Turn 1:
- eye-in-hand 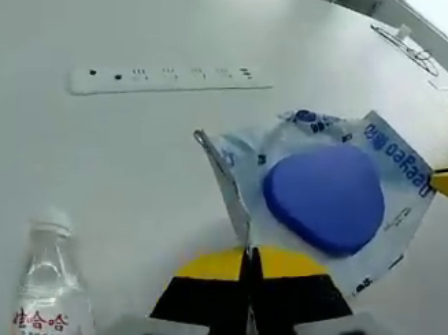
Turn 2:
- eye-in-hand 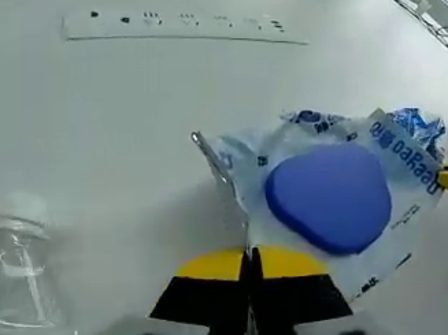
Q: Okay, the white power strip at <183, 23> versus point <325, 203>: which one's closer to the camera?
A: point <325, 203>
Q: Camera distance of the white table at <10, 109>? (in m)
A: 0.159
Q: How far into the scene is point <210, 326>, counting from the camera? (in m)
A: 0.070
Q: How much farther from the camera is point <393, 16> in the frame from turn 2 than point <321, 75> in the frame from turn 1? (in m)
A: 0.175
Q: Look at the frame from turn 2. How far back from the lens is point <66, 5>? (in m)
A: 0.228
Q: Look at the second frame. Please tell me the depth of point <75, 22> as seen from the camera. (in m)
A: 0.221
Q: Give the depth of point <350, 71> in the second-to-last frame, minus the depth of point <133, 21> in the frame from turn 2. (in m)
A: 0.348
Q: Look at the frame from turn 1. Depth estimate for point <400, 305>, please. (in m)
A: 0.251
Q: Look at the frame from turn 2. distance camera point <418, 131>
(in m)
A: 0.292
